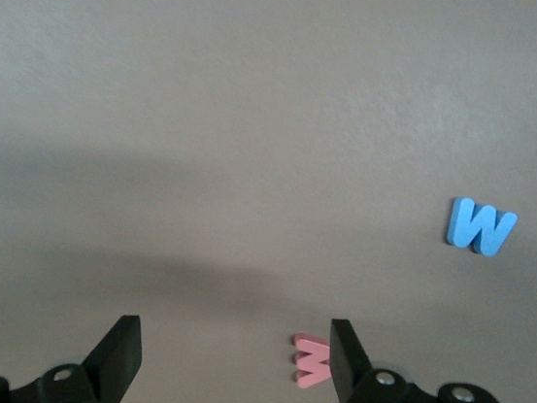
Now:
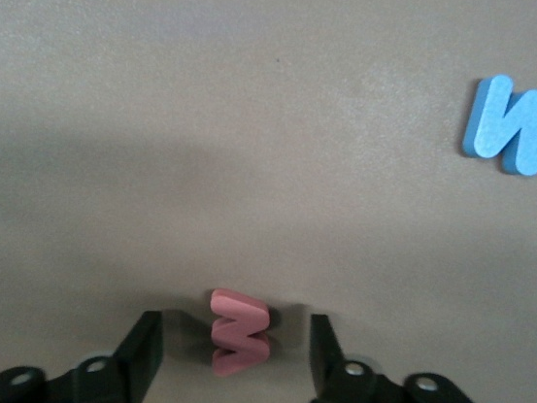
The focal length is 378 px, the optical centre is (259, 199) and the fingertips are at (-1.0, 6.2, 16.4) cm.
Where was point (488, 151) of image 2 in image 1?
[462, 243]
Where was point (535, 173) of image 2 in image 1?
[493, 255]
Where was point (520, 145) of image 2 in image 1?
[482, 238]
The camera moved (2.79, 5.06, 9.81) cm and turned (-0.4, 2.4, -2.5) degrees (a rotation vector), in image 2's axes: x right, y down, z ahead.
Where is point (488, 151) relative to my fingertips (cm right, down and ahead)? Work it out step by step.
In image 1: (462, 243)
Lens distortion: small
With the camera's turn undone = (462, 243) rotated by (0.4, -2.4, 2.5) degrees = (440, 248)
Parallax in y = 248 - 151 = 97 px
Pixels from centre = 248 - 199 = 49 px
Depth = (focal length · move down - pixels from centre · move ahead) / parallax = (378 · 5.06 - 49 · 9.81) / 97 = (1912.68 - 480.69) / 97 = 1431.99 / 97 = 14.8 cm
Right of the camera = (x - centre x) · depth / focal length = (488 - 259) · 14.8 / 378 = 9.0 cm
Down from the camera = (y - centre y) · depth / focal length = (151 - 199) · 14.8 / 378 = -1.9 cm
Offset = (right, down, depth) - fingertips = (9.0, -1.9, 14.8) - (-1.0, 6.2, 16.4) = (10.0, -8.1, -1.6) cm
Is that point where the fingertips would close? no
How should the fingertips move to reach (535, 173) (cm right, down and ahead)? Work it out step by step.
In image 1: (493, 255)
Lens distortion: small
With the camera's turn undone = (493, 255) rotated by (0.4, -2.4, 2.5) degrees = (469, 261)
Parallax in y = 261 - 173 = 88 px
Pixels from centre = 261 - 199 = 62 px
Depth = (focal length · move down - pixels from centre · move ahead) / parallax = (378 · 5.06 - 62 · 9.81) / 88 = (1912.68 - 608.22) / 88 = 1304.46 / 88 = 14.8 cm
Right of the camera ≈ 11.0 cm
Down from the camera ≈ -1.0 cm
Offset = (right, down, depth) - fingertips = (11.0, -1.0, 14.8) - (-1.0, 6.2, 16.4) = (12.0, -7.2, -1.6) cm
Is that point where the fingertips would close? no
